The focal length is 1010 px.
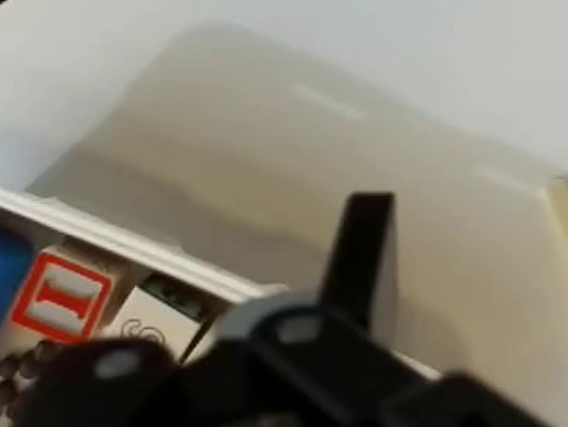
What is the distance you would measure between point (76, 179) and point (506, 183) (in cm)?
17.9

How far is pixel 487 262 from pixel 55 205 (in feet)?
0.570

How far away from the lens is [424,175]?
422 millimetres

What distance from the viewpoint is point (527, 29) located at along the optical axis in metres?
0.402

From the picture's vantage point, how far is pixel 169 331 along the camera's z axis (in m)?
0.414

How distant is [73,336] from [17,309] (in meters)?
0.023

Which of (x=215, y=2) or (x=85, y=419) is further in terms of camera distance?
(x=215, y=2)

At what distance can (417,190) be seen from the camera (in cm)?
42.3

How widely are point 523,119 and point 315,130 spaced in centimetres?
8.7

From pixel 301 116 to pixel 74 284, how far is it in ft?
0.359

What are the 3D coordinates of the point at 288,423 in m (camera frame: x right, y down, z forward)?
(0.001, 0.023, 0.114)

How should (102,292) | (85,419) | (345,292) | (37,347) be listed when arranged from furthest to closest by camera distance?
(37,347)
(102,292)
(345,292)
(85,419)

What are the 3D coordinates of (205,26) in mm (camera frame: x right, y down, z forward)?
(-31, -76, 419)

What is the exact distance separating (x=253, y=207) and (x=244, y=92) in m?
0.048

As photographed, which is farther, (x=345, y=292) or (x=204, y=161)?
(x=204, y=161)

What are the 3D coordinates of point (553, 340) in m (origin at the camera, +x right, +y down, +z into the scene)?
(0.117, 0.056, 0.432)

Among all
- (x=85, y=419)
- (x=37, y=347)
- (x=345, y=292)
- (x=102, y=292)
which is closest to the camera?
(x=85, y=419)

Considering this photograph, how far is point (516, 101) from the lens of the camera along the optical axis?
1.343 ft

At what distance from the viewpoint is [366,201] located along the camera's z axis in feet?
0.502

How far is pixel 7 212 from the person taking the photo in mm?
436

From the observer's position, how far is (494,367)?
43.8 centimetres

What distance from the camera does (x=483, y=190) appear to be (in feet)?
1.378
